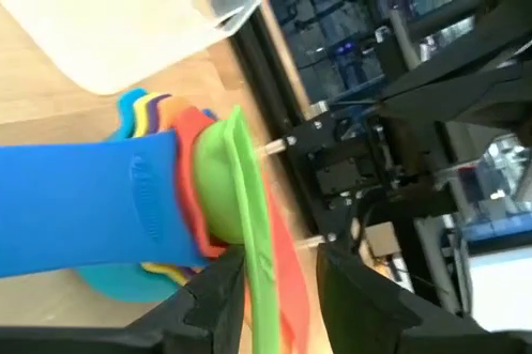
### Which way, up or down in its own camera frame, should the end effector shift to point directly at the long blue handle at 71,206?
up

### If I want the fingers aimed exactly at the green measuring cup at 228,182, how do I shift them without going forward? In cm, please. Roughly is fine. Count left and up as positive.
(+2, +2)

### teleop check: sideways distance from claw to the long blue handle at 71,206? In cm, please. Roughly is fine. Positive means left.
+6

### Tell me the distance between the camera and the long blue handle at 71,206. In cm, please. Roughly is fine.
9

